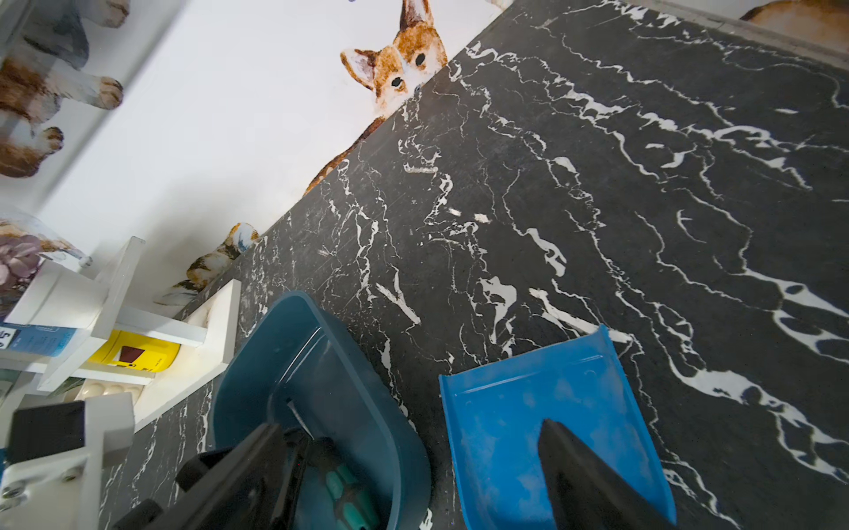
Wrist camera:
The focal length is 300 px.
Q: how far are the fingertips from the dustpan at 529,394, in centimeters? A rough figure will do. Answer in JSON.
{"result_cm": 15}
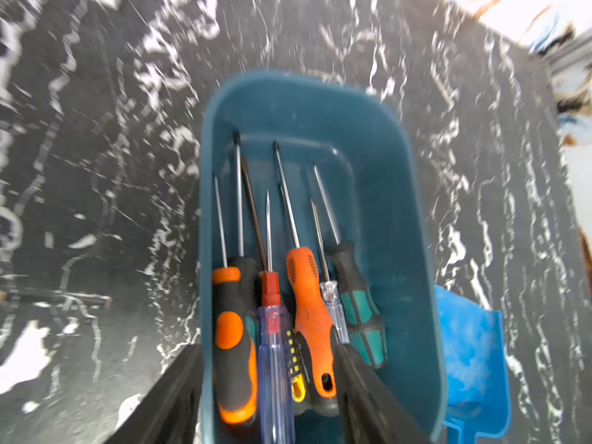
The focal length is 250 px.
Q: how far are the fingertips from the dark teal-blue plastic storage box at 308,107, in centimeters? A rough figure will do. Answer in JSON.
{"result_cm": 18}
